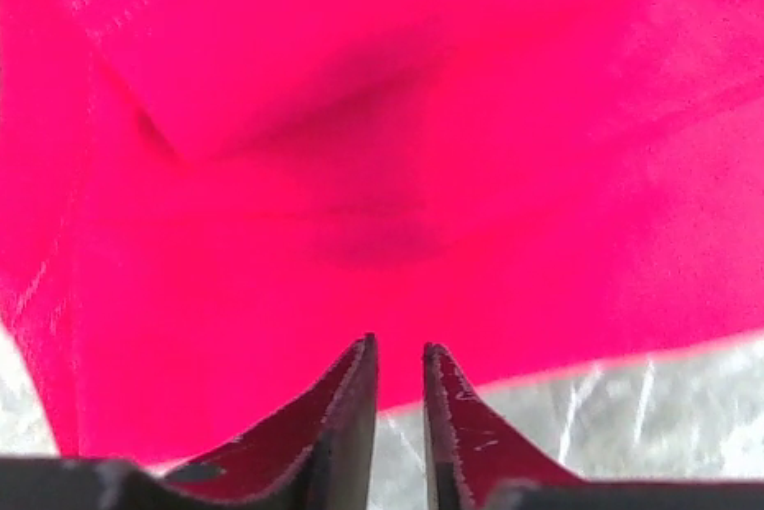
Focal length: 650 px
From the camera, how far is the red cloth @ x=538, y=125 in meters? Tell me briefly.
0.174m.
Are you pointing at the red cloth @ x=538, y=125 closely enough that the miss is under 0.019m? (Y/N)
N
